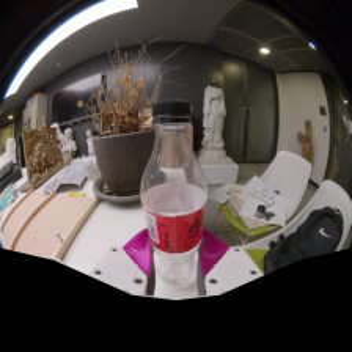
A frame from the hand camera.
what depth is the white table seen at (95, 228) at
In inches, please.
Approximately 11.0 in.
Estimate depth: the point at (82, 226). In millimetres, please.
Approximately 277 mm.
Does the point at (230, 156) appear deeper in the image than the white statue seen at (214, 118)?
Yes.
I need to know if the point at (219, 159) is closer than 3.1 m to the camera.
Yes.
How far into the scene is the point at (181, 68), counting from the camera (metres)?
Approximately 1.951 m.
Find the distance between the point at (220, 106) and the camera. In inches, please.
Approximately 71.3 in.
